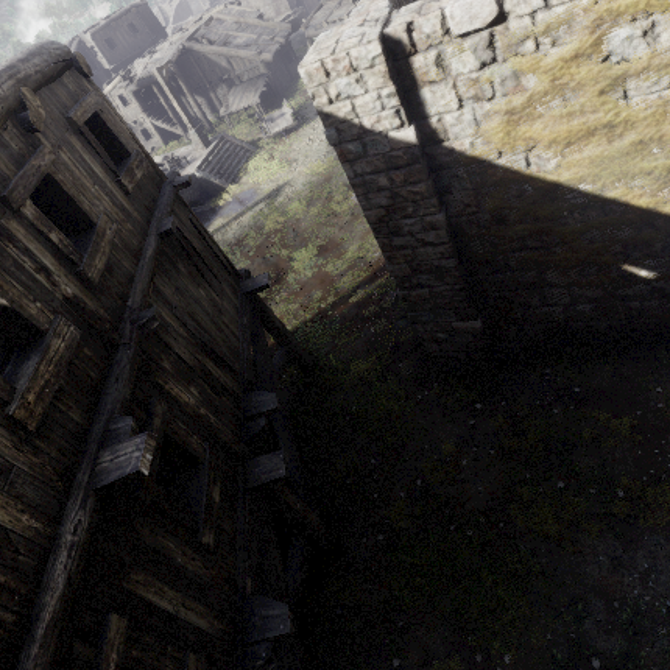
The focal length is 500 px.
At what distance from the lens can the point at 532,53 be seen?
6369 mm

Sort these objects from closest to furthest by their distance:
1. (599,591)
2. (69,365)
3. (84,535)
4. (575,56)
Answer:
1. (84,535)
2. (69,365)
3. (575,56)
4. (599,591)

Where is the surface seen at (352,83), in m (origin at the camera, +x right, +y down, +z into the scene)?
(0.24, -3.67, 6.95)

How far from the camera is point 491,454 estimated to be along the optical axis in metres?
10.0

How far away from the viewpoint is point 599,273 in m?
8.86

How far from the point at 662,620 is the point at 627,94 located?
665cm

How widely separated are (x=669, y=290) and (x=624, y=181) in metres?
2.41

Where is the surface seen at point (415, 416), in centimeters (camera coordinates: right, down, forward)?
(169, 173, 1145)

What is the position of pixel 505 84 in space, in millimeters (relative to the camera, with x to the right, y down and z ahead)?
(2307, -3445, 6749)

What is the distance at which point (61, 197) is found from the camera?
234 inches

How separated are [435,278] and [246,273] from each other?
439 cm

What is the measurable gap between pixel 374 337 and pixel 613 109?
8326 millimetres

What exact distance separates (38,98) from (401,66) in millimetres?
4994

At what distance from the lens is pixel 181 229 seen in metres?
8.77

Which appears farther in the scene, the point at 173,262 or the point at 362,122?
the point at 173,262

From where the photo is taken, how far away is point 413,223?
8659 millimetres

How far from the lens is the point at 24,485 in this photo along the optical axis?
402 cm

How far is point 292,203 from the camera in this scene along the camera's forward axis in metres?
21.1

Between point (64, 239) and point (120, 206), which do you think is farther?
point (120, 206)

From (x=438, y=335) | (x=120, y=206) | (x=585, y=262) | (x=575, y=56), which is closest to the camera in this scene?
(x=575, y=56)

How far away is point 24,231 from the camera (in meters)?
5.04

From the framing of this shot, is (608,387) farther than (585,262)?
Yes

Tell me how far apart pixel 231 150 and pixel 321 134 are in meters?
5.34
